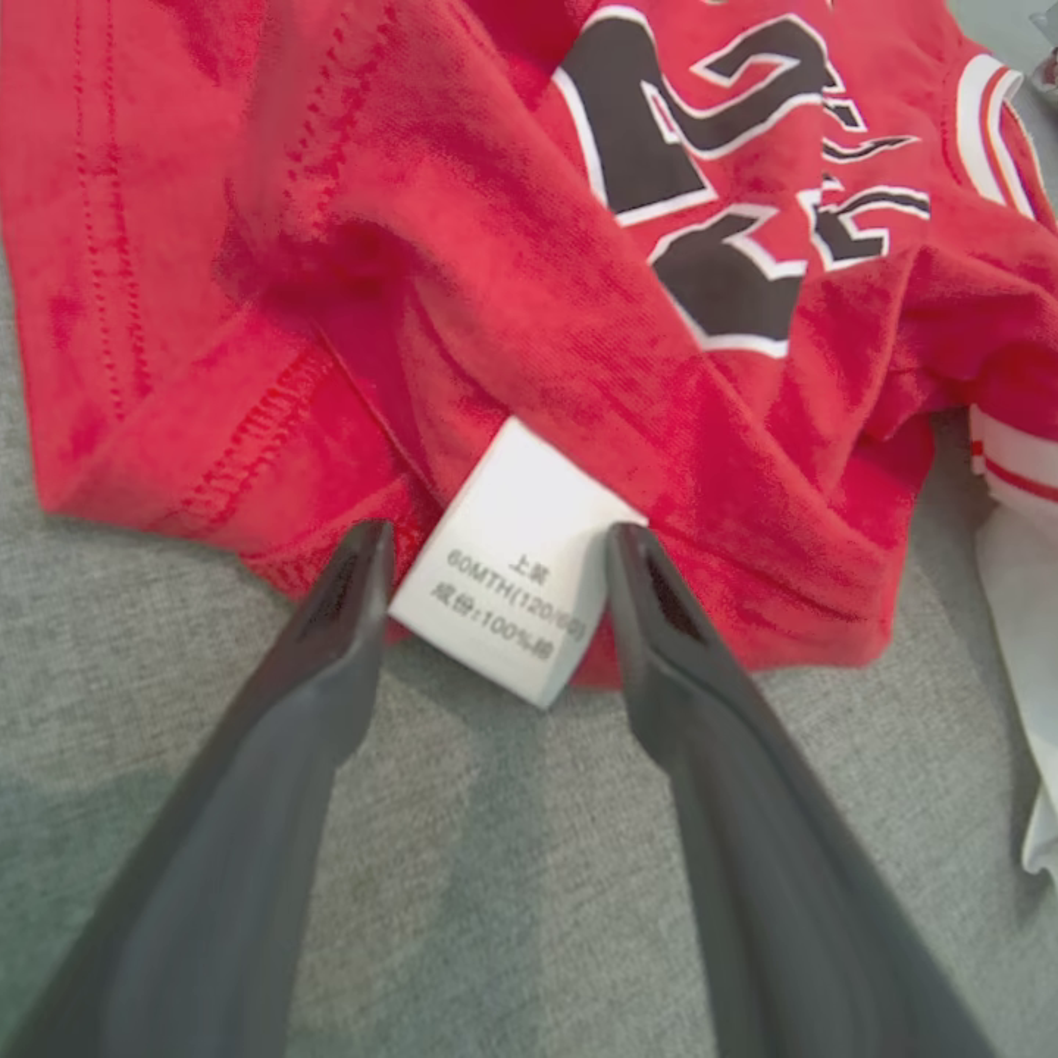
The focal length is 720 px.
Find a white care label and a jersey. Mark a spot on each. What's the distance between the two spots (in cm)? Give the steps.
White care label: at (506, 565), depth ≈ 10.3 cm
Jersey: at (484, 266), depth ≈ 9.9 cm
Difference in the image plane ≈ 4.2 cm
Depth difference = 10.3 − 9.9 = 0.4 cm
Total distance = √(difference in the image plane² + depth difference²) = √(4.2² + 0.4²) = 4.2 cm
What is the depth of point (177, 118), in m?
0.13
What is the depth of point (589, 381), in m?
0.10
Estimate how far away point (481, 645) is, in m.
0.10
